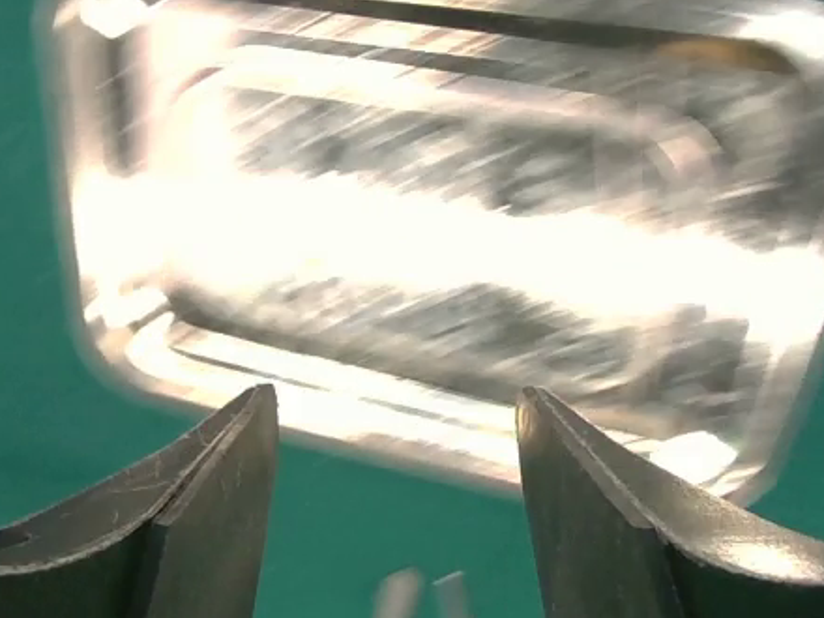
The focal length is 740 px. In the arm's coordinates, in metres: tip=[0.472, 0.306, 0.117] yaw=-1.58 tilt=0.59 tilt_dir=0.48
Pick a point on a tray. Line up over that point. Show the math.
Tray: pixel (480, 212)
Where the gripper would land: (490, 268)
Offset right in the picture ≈ -0.004 m
Offset up in the picture ≈ 0.018 m
Picture right, in the arm's axes = (cos(yaw), sin(yaw)) = (cos(-1.58), sin(-1.58)) = (-0.009, -1.000)
Picture up, in the arm's axes = (-sin(yaw), cos(yaw)) = (1.000, -0.009)
Move = offset right * picture right + offset up * picture up = -0.004 * (-0.009, -1.000) + 0.018 * (1.000, -0.009) = (0.018, 0.004) m
New position = tip + move = (0.472, 0.306) + (0.018, 0.004) = (0.490, 0.310) m
Distance to move = sqrt(0.018^2 + 0.004^2) = 0.018 m
Lined up already (within 0.02 m)? 0.018 < 0.02, so yes
